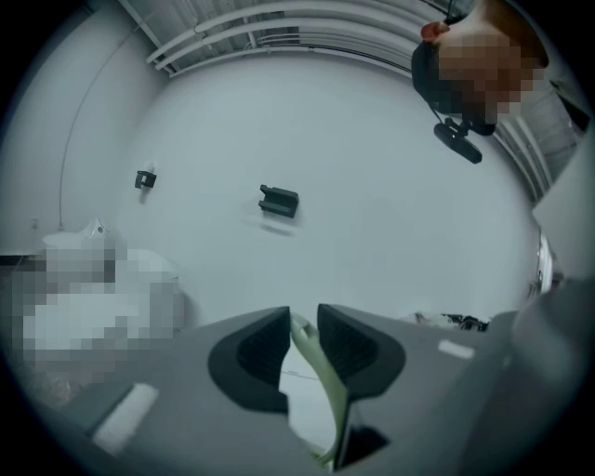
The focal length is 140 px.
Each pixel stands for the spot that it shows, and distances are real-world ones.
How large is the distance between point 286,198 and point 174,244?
794 mm

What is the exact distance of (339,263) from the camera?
0.646 meters

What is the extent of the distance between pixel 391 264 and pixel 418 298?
0.290 m

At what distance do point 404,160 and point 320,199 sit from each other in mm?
567

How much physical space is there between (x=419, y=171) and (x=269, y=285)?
1061 mm

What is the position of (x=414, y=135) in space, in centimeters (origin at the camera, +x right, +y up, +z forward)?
(73.5, 65.9, 63.2)

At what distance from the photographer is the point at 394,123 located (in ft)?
2.107

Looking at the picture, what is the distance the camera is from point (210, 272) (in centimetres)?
69.5

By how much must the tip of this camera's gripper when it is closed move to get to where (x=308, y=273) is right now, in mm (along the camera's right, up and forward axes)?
(30, -123, 545)

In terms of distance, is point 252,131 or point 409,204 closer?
point 409,204

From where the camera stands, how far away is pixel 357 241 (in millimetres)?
643

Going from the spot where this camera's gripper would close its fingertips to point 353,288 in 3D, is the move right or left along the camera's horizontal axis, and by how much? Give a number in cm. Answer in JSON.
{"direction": "right", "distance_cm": 25.3}

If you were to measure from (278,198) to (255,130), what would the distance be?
0.491 metres

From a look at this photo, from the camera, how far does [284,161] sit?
0.680 m

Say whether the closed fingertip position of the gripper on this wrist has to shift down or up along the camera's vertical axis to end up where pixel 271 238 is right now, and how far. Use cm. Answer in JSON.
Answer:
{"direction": "up", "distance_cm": 4.6}

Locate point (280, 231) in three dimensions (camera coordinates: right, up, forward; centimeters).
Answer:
(-9.7, 2.9, 67.2)

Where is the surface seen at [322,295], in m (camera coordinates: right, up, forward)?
(0.106, -0.284, 0.646)

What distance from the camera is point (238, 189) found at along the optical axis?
69.5 centimetres

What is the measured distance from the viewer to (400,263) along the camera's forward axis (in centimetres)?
62.3

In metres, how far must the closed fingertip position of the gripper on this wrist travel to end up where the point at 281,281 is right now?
0.586

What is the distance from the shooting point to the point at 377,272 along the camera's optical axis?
0.631 metres

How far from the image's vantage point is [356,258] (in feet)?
2.103

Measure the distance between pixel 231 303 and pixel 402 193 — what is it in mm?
1100

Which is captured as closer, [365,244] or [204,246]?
[365,244]
